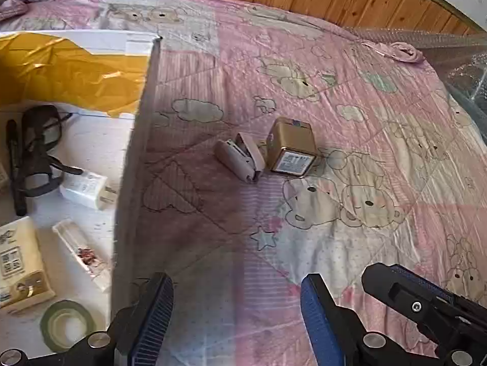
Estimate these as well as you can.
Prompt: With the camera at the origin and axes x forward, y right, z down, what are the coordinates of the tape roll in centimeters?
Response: (21.8, -14.3, 10.5)

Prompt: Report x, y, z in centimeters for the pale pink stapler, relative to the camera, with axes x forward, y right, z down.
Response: (35.2, 0.5, -5.1)

